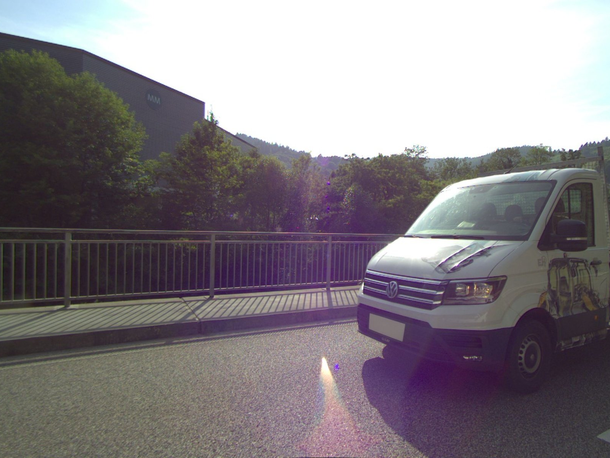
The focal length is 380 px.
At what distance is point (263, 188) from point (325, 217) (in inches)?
449

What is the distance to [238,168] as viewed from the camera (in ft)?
114

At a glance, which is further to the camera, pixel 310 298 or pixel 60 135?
pixel 60 135

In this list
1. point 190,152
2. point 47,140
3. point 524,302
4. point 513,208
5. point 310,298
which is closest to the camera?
point 524,302

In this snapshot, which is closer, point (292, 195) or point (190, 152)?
point (292, 195)

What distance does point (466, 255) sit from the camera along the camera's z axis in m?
4.37

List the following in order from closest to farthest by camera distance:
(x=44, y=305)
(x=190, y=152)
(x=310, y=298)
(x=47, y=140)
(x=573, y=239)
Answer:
(x=573, y=239) < (x=310, y=298) < (x=44, y=305) < (x=47, y=140) < (x=190, y=152)

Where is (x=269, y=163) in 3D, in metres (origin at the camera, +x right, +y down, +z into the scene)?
(-2.94, -5.26, 31.64)

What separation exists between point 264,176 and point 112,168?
10736 mm

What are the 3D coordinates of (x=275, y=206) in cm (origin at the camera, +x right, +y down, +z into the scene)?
(-241, -179, 3167)

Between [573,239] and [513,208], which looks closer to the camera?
[573,239]

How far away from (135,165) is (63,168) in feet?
15.1

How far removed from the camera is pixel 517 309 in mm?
3713

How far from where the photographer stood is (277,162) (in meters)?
31.9

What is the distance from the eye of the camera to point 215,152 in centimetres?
3136

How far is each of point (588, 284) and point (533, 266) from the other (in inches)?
35.0

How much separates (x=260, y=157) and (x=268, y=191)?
14.3 feet

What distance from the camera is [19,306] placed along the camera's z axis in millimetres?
25188

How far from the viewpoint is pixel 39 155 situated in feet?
74.6

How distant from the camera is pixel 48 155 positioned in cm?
2483

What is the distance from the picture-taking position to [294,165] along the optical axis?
3381 cm

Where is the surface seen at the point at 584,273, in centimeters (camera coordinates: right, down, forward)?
(313, 48, 402)

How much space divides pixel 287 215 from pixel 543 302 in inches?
1097
